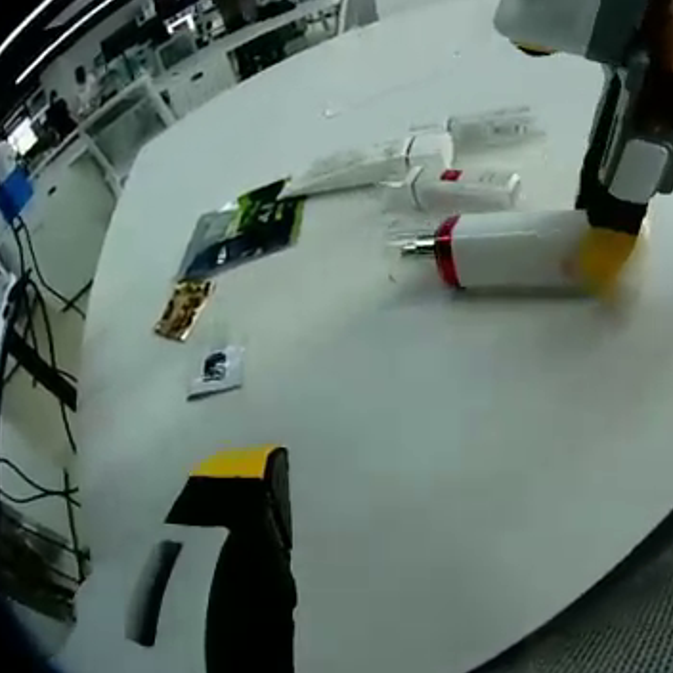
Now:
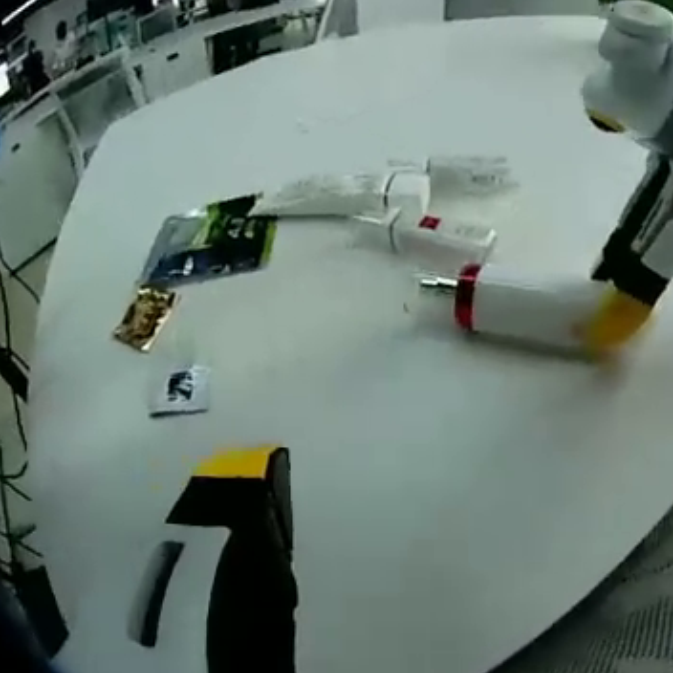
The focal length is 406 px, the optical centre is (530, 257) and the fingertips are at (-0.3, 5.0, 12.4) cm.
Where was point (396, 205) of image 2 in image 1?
[417, 165]
